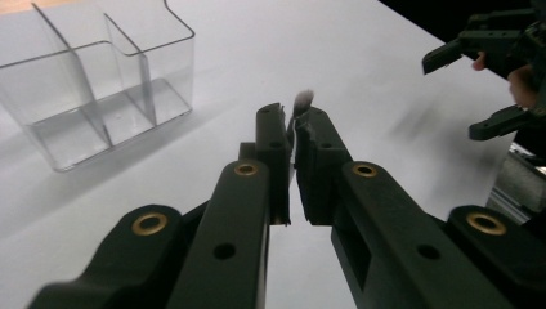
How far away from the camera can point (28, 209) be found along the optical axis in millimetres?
199

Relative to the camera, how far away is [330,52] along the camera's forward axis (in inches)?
16.13

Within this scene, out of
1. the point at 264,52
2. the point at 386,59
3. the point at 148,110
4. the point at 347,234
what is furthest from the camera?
the point at 386,59

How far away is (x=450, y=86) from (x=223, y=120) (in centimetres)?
37.0

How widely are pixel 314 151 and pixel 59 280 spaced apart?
19.5 centimetres

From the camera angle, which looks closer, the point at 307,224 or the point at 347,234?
the point at 347,234

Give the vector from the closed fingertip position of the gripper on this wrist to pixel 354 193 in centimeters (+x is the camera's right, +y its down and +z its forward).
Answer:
(1.6, 1.5, -3.7)

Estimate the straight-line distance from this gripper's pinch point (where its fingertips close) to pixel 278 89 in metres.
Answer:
0.240

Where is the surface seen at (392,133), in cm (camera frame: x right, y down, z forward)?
(14.5, -2.6, 34.0)

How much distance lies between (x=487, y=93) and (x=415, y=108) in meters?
0.178

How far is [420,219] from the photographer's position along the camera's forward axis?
0.061 metres

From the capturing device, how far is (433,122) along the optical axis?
374 mm

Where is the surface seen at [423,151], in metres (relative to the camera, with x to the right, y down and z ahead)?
(0.181, -0.004, 0.335)

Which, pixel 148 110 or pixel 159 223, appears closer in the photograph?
pixel 159 223

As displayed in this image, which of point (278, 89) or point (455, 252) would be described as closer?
point (455, 252)

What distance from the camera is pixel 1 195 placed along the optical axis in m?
0.200

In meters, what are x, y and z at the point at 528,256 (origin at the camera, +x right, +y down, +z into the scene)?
(0.050, 0.020, 0.054)

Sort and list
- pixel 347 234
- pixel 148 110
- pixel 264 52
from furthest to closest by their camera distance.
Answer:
pixel 264 52, pixel 148 110, pixel 347 234

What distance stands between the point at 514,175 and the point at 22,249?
1.946m

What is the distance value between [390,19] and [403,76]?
0.165m

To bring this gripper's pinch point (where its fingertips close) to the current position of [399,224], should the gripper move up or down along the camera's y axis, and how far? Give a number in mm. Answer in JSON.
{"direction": "down", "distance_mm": 20}

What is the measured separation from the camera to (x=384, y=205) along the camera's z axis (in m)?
0.066

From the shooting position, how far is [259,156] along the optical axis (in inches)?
3.55

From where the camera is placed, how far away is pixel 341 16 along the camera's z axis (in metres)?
0.480

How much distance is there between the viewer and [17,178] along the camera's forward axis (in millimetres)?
209

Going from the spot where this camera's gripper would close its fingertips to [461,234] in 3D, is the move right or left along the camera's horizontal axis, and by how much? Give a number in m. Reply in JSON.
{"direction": "right", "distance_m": 0.036}

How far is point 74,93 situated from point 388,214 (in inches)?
7.81
